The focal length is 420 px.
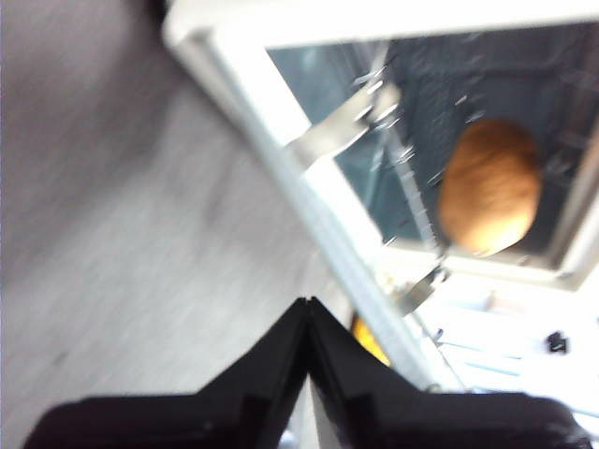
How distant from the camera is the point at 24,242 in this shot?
0.490ft

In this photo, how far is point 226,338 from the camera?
0.27 metres

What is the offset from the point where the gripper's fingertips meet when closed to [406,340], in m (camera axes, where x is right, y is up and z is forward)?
(0.032, -0.008, 0.016)

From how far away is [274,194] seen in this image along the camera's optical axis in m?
0.30

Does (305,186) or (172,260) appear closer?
(305,186)

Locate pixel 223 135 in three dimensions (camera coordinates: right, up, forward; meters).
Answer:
(-0.047, 0.051, 0.242)

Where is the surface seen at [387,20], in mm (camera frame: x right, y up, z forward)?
(24, 61, 126)

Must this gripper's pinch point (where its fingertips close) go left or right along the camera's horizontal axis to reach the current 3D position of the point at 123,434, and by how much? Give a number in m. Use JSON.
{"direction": "left", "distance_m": 0.023}

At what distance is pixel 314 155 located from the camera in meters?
0.18

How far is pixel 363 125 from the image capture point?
196 millimetres

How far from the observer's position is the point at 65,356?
168 millimetres

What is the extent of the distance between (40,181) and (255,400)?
13.1cm

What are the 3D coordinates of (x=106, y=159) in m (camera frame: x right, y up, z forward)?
(-0.082, 0.027, 0.176)

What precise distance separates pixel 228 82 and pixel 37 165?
0.07 meters

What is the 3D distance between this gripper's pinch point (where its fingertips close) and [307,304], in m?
0.007

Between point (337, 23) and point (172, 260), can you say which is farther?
point (172, 260)

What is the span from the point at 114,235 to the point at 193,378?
0.10 m

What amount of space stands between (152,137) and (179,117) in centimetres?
2.1

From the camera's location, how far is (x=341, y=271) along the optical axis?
0.14 meters

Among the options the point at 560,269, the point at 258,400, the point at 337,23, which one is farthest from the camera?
the point at 560,269

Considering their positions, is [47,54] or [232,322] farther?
[232,322]

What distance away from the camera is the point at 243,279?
27.5 cm

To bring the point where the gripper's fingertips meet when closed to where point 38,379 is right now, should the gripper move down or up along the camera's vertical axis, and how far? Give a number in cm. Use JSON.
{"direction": "down", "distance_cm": 2.8}

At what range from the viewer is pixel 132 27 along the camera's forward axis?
181 millimetres

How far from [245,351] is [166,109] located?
0.17 m

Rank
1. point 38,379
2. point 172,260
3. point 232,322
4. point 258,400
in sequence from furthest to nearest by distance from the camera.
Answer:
point 232,322 > point 172,260 > point 38,379 > point 258,400

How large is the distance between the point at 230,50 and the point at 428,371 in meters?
0.13
